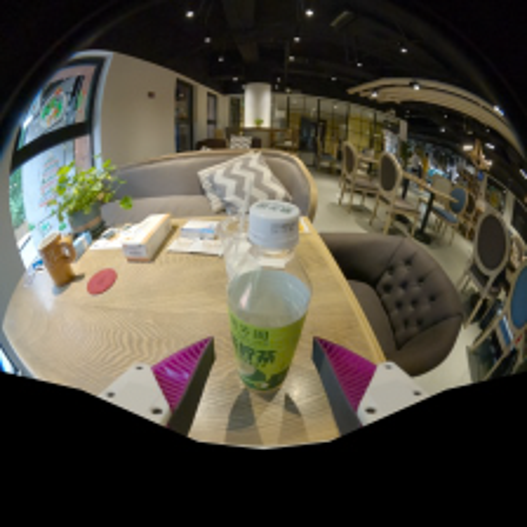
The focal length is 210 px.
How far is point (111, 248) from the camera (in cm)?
47.0
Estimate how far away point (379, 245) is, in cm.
72.1
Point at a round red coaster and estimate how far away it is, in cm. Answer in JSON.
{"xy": [104, 278], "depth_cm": 36.6}
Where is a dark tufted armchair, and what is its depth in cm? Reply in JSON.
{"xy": [415, 309], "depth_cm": 53.2}
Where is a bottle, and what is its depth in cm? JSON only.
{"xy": [269, 290], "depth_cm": 13.0}
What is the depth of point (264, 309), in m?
0.130
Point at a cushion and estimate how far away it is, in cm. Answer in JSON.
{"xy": [236, 142], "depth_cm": 336.4}
